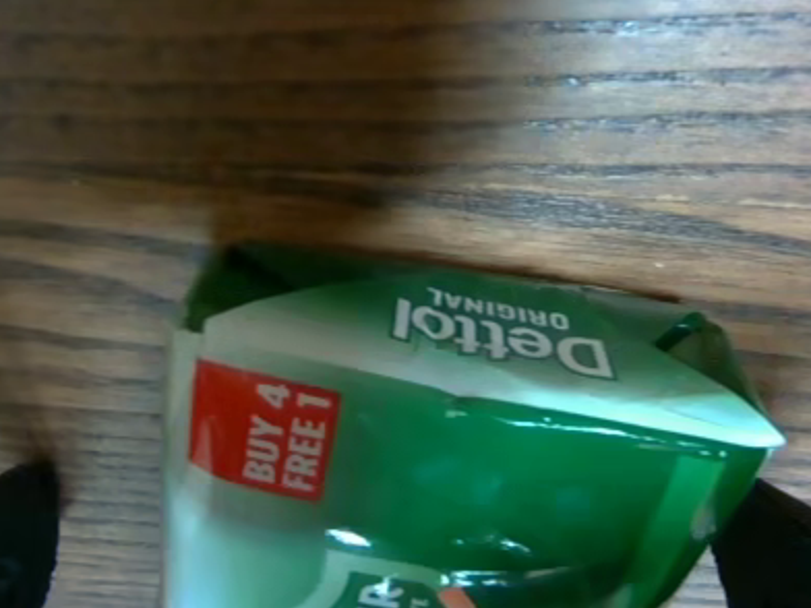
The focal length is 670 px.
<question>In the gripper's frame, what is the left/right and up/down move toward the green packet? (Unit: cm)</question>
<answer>0.8 right; 3.2 up</answer>
